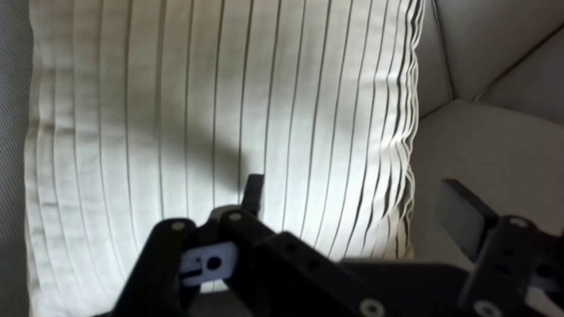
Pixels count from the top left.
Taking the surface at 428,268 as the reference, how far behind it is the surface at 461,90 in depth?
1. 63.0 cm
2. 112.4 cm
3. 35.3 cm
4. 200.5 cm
3

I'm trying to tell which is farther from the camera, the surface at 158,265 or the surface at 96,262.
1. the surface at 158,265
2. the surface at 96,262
2

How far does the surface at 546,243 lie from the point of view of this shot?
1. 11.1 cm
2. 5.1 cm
1

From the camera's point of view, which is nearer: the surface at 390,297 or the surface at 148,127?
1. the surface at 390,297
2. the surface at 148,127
1

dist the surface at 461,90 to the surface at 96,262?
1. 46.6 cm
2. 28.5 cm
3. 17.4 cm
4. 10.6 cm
1

